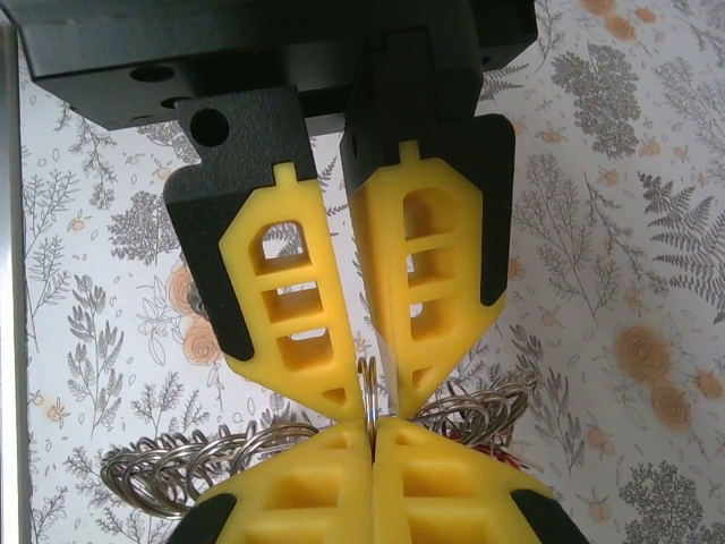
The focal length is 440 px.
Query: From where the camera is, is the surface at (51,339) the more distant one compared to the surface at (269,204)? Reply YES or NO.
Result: YES
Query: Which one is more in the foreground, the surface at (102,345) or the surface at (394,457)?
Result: The surface at (394,457)
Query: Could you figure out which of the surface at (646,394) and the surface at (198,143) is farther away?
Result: The surface at (646,394)
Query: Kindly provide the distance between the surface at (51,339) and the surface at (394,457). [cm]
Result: Around 31.3 centimetres
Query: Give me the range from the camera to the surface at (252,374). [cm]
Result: Around 9.2 centimetres
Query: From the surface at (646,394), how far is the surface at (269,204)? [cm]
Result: Around 35.5 centimetres
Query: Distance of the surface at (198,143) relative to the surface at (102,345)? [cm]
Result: Around 27.9 centimetres
